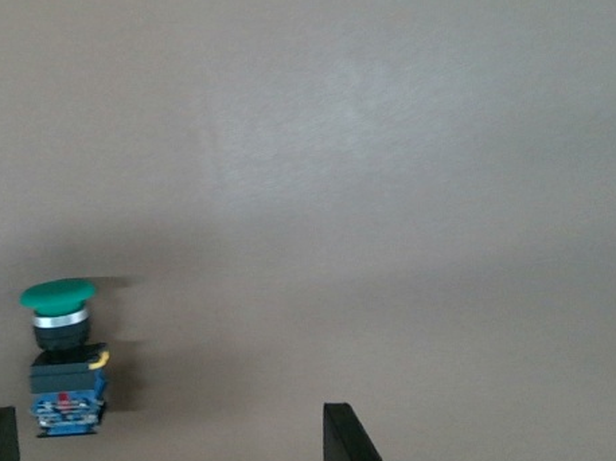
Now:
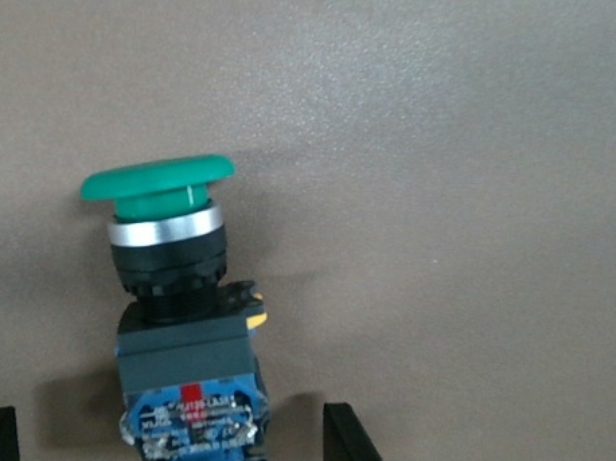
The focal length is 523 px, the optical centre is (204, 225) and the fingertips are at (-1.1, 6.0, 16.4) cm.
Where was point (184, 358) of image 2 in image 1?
[61, 380]
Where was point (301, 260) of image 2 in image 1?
[134, 333]
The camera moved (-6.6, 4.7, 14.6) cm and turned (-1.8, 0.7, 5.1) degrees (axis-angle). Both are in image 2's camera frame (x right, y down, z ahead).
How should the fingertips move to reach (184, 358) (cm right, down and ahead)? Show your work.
Same point in image 1: (61, 380)
Lens distortion: small
Corrected for the turn = (61, 380) rotated by (1.8, -0.7, -5.1) degrees = (69, 375)
Disparity in x = 69 - 184 = -115 px
Pixels from centre = 69 - 204 = -135 px
Depth = (focal length · move right - pixels from centre · move ahead) / disparity = (523 · (-6.6) - (-135) · 14.6) / (-115) = (-3451.8 - (-1971)) / (-115) = -1480.8 / (-115) = 12.9 cm
Right of the camera = (x - centre x) · depth / focal length = (184 - 204) · 12.9 / 523 = -0.5 cm
Down from the camera = (y - centre y) · depth / focal length = (358 - 225) · 12.9 / 523 = 3.3 cm
Offset = (right, down, depth) - fingertips = (-0.5, 3.3, 12.9) - (-1.1, 6.0, 16.4) = (0.6, -2.7, -3.5) cm
Between the fingers? no
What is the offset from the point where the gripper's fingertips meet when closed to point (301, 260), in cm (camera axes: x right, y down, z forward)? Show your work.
Same point in image 1: (134, 333)
Lens distortion: small
Corrected for the turn = (134, 333) rotated by (1.8, -0.7, -5.1) degrees = (137, 322)
Disparity in x = 137 - 301 = -164 px
Pixels from centre = 137 - 204 = -67 px
Depth = (focal length · move right - pixels from centre · move ahead) / disparity = (523 · (-6.6) - (-67) · 14.6) / (-164) = (-3451.8 - (-978.2)) / (-164) = -2473.6 / (-164) = 15.1 cm
Right of the camera = (x - centre x) · depth / focal length = (301 - 204) · 15.1 / 523 = 2.8 cm
Down from the camera = (y - centre y) · depth / focal length = (260 - 225) · 15.1 / 523 = 1.0 cm
Offset = (right, down, depth) - fingertips = (2.8, 1.0, 15.1) - (-1.1, 6.0, 16.4) = (3.9, -5.0, -1.3) cm
Between the fingers? no
